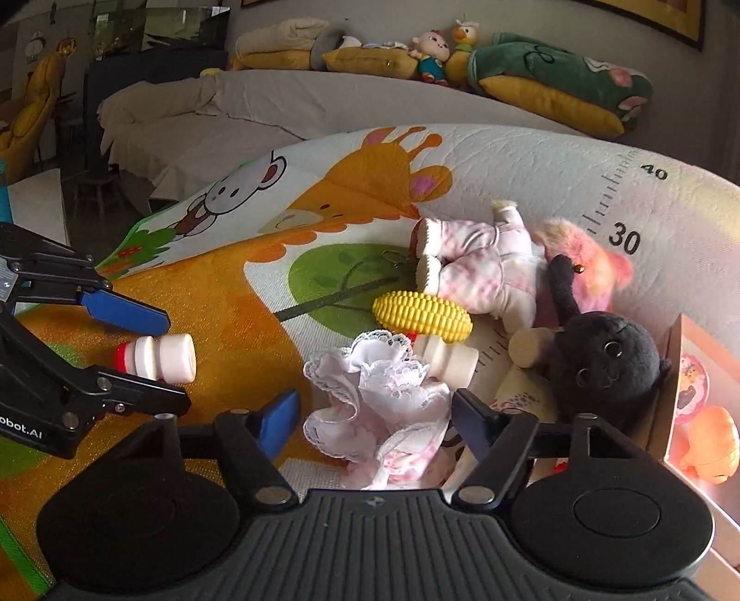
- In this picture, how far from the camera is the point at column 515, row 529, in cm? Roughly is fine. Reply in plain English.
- From where the picture was taken, the point at column 515, row 529 is about 4 cm away.
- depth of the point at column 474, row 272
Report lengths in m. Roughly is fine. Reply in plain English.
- The distance from the camera to the point at column 474, row 272 is 0.23 m.
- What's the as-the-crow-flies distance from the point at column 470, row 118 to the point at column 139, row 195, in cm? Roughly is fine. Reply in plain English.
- The 3D distance between the point at column 470, row 118 and the point at column 139, row 195 comes to 132 cm.
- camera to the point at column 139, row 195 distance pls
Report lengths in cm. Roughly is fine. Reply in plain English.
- Along the camera's viewing axis, the point at column 139, row 195 is 117 cm out.
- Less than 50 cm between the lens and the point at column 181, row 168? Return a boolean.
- false
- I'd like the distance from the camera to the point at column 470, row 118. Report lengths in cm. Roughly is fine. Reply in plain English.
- Relative to the camera, the point at column 470, row 118 sits at a depth of 88 cm.
